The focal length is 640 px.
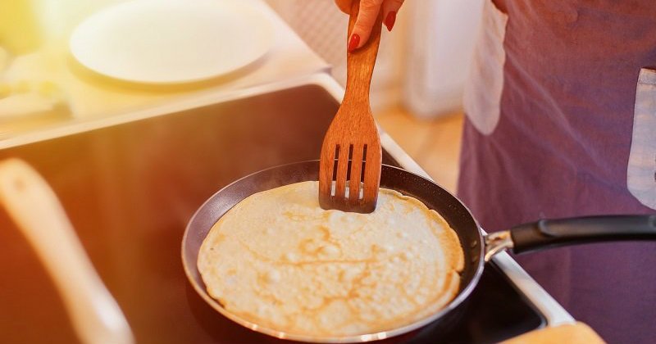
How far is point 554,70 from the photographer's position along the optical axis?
3.31ft

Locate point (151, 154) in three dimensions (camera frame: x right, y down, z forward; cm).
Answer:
(-25, -3, 91)

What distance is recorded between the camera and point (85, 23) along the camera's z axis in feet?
3.87

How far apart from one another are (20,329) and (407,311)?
15.2 inches

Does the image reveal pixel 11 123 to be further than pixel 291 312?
Yes

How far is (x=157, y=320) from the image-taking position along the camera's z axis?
0.64 m

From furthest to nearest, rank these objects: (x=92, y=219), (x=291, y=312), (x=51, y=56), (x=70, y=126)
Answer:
(x=51, y=56) > (x=70, y=126) > (x=92, y=219) > (x=291, y=312)

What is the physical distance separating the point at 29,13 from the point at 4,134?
0.28 metres

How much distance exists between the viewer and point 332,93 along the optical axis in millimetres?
1021

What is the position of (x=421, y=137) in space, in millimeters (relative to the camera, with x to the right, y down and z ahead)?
(378, -142, 2598)

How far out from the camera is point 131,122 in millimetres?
961

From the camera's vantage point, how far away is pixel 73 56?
1078 millimetres

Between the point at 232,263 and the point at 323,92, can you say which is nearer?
the point at 232,263

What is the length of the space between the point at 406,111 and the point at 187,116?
6.11 feet

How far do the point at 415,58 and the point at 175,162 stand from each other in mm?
1851

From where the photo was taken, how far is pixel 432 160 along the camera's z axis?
2455 millimetres

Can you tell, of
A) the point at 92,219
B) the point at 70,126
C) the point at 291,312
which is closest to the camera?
the point at 291,312

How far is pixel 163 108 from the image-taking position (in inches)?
39.1

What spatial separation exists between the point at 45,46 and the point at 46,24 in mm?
40

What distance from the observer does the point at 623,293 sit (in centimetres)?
105

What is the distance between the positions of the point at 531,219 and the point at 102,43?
2.76 feet

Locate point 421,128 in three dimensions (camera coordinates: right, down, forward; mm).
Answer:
(386, -182, 2652)

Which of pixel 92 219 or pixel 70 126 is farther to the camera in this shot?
pixel 70 126
